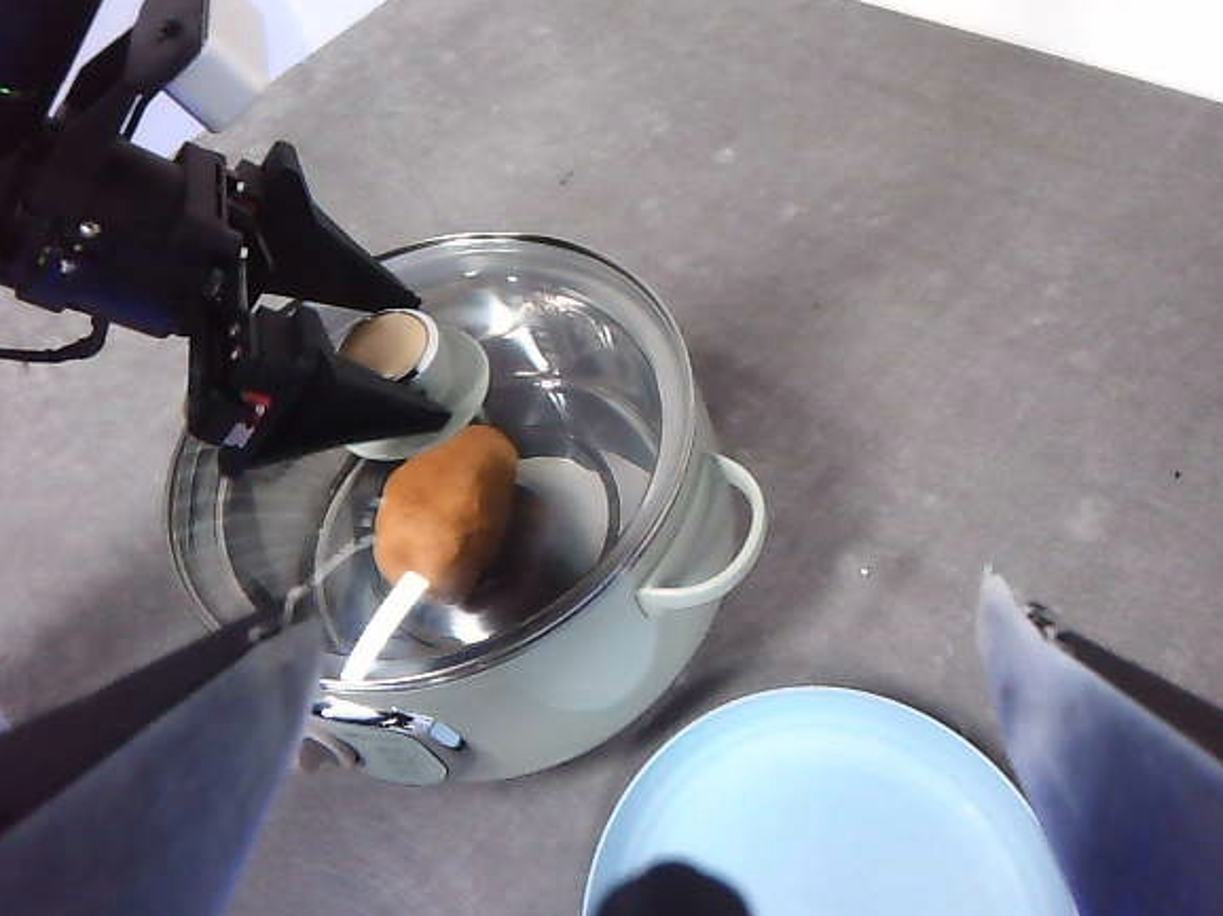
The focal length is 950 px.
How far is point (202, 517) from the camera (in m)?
0.422
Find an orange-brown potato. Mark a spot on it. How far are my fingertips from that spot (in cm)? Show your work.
Where the fingertips would meet: pixel (657, 616), depth ~ 13.4 cm
Orange-brown potato: pixel (445, 510), depth ~ 43.4 cm
Forward = object depth - fingertip depth = 43.4 - 13.4 = 30.0 cm
Right of the fingertips ~ -9.7 cm
Down from the fingertips ~ 1.0 cm
Total distance = sqrt(forward**2 + right**2 + down**2) = sqrt(30.0**2 + (-9.7)**2 + 1.0**2) = 31.5 cm
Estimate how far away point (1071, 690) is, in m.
0.109
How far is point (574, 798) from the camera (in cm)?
45.7
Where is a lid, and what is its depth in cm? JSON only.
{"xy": [601, 381], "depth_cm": 48.8}
